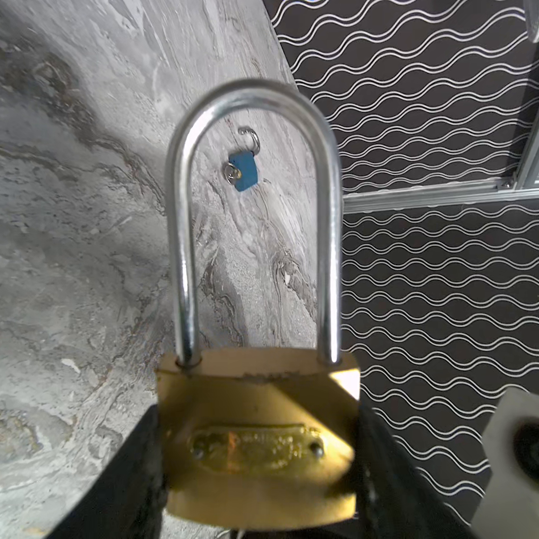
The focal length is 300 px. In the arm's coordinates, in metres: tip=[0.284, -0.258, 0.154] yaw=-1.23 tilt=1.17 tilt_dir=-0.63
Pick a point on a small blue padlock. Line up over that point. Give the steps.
Small blue padlock: pixel (239, 171)
Where the gripper would land: (14, 366)
Error right in the image ≈ 0.195 m
Error up in the image ≈ 0.155 m
Image right, in the arm's axes = (cos(yaw), sin(yaw)) = (cos(-1.23), sin(-1.23)) = (0.334, -0.942)
Image up, in the arm's axes = (-sin(yaw), cos(yaw)) = (0.942, 0.334)
Move = error right × image right + error up × image up = 0.195 × (0.334, -0.942) + 0.155 × (0.942, 0.334) = (0.211, -0.132) m
New position = tip + move = (0.284, -0.258) + (0.211, -0.132) = (0.495, -0.390) m
Length of the move = √(0.211² + (-0.132)²) = 0.249 m
Lined up before the move (within 0.02 m)? 0.249 ≥ 0.02, so no
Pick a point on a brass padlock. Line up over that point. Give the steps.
Brass padlock: pixel (257, 408)
Where the gripper would land: (14, 366)
Error right in the image ≈ -0.019 m (measured in the arm's xy plane; from this camera angle, the point appears right of the landing spot)
Error up in the image ≈ 0.013 m (measured in the arm's xy plane; from this camera angle, the point appears below the landing spot)
Image right, in the arm's axes = (cos(yaw), sin(yaw)) = (cos(-1.23), sin(-1.23)) = (0.334, -0.942)
Image up, in the arm's axes = (-sin(yaw), cos(yaw)) = (0.942, 0.334)
Move = error right × image right + error up × image up = -0.019 × (0.334, -0.942) + 0.013 × (0.942, 0.334) = (0.006, 0.022) m
New position = tip + move = (0.284, -0.258) + (0.006, 0.022) = (0.290, -0.236) m
Length of the move = √(0.006² + 0.022²) = 0.023 m
Lined up before the move (within 0.02 m)? 0.023 ≥ 0.02, so no
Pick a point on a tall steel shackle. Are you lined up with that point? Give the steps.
Tall steel shackle: pixel (248, 96)
Where the gripper would land: (14, 366)
Error right in the image ≈ -0.026 m (measured in the arm's xy plane; from this camera angle, the point appears right of the landing spot)
Error up in the image ≈ 0.086 m
Image right, in the arm's axes = (cos(yaw), sin(yaw)) = (cos(-1.23), sin(-1.23)) = (0.334, -0.942)
Image up, in the arm's axes = (-sin(yaw), cos(yaw)) = (0.942, 0.334)
Move = error right × image right + error up × image up = -0.026 × (0.334, -0.942) + 0.086 × (0.942, 0.334) = (0.072, 0.053) m
New position = tip + move = (0.284, -0.258) + (0.072, 0.053) = (0.356, -0.205) m
Length of the move = √(0.072² + 0.053²) = 0.089 m
Lined up (within 0.02 m)? 0.089 ≥ 0.02, so no
